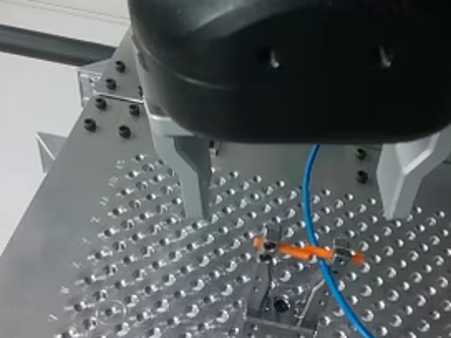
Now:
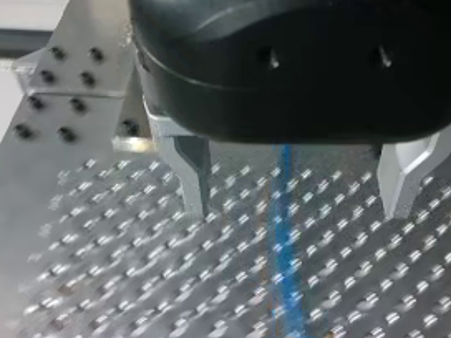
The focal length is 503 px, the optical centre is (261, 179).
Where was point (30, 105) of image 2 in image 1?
[97, 104]
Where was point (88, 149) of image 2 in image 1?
[141, 146]
